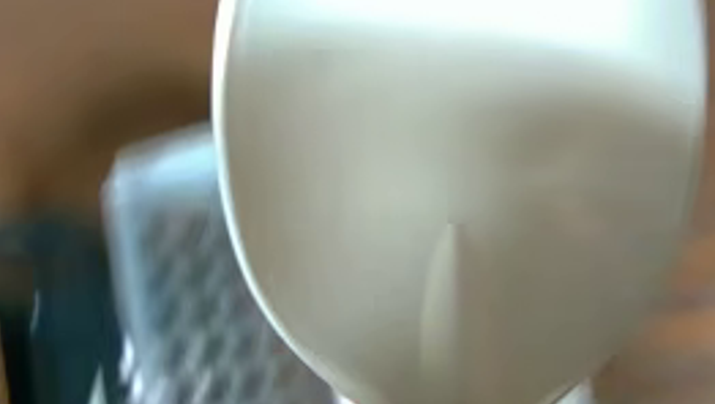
Tell me the distance between the camera and the spot at column 167, row 39. -> approximately 389 mm
Tell me the distance between the camera and the spot at column 669, row 298. -> approximately 290 mm
Of the spot at column 276, row 375 and the spot at column 203, row 1, which has the smaller depth? -> the spot at column 276, row 375
Is it the case that the spot at column 659, row 356 is closer to the camera than the spot at column 15, row 301? -> yes
What's the camera's distance to the spot at column 36, row 6? -> approximately 424 mm
What's the as-the-crow-flies distance from the spot at column 276, row 375 to the spot at column 167, row 39? -> approximately 156 mm
